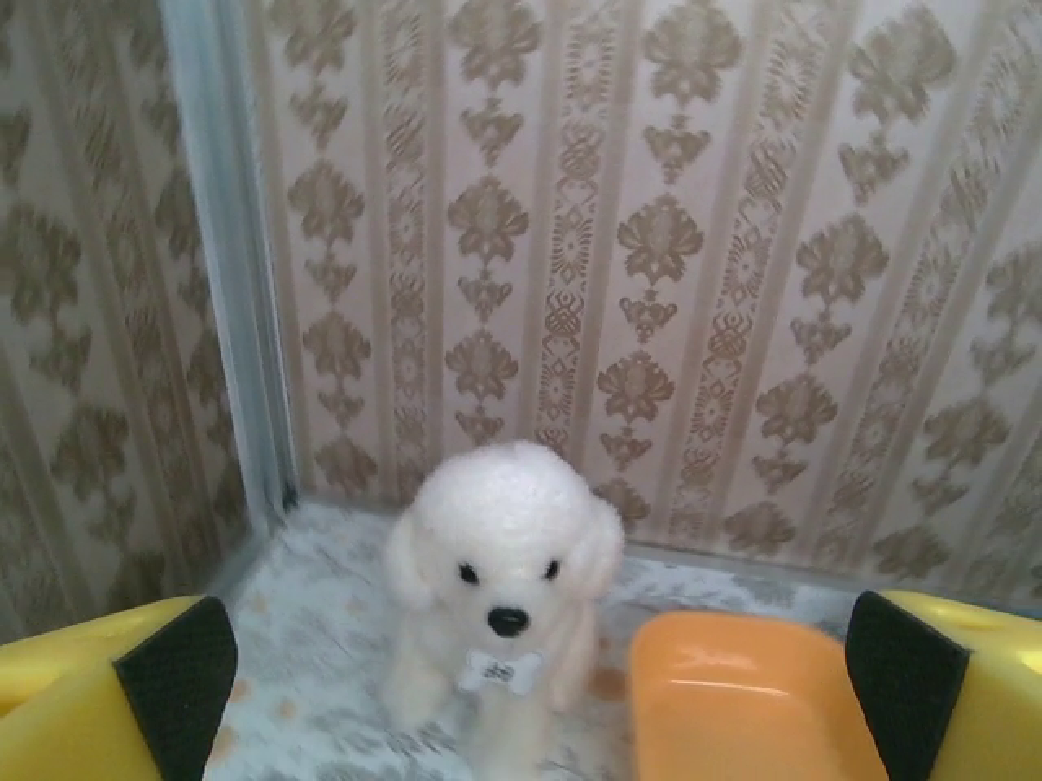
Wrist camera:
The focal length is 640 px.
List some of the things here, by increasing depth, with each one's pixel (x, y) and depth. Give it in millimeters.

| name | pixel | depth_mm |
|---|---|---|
| white plush dog | [500, 562] | 339 |
| orange plastic tray | [717, 697] | 467 |

